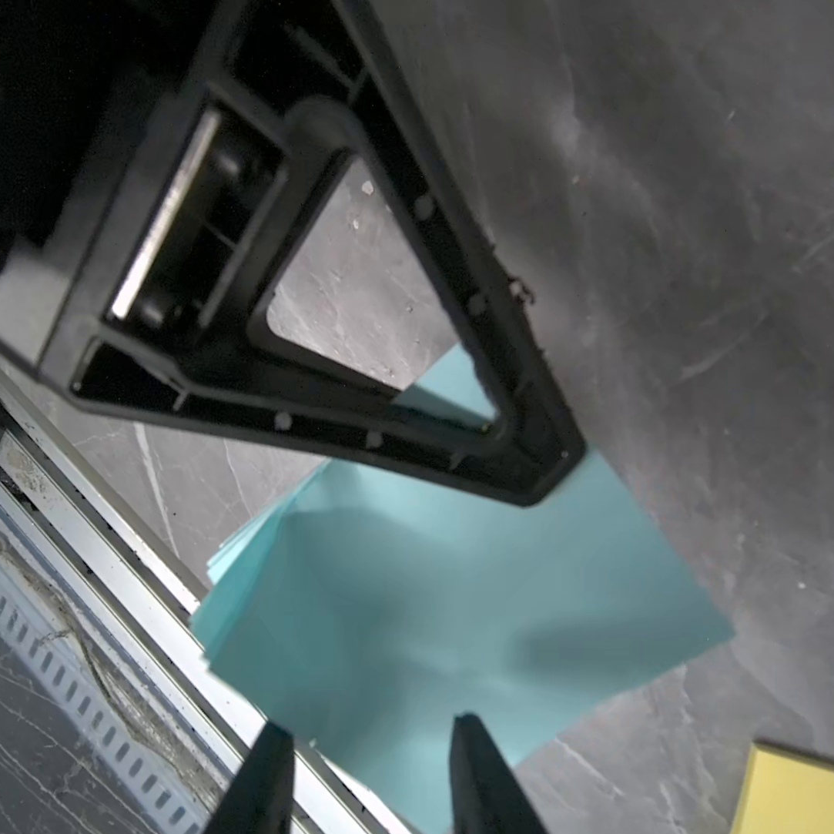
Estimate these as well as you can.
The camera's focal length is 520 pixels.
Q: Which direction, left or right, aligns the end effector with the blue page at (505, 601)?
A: Right
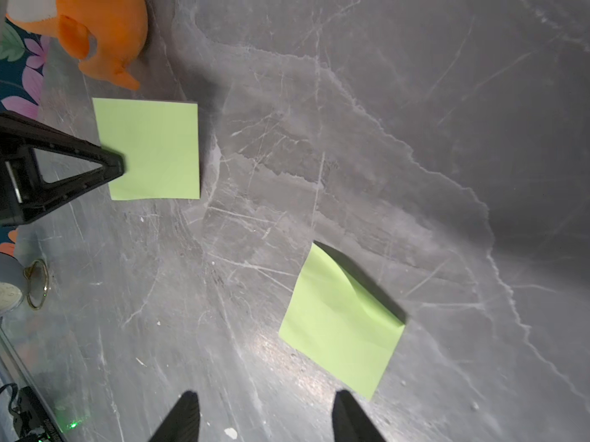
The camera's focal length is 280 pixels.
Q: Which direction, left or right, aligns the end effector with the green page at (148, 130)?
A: Left
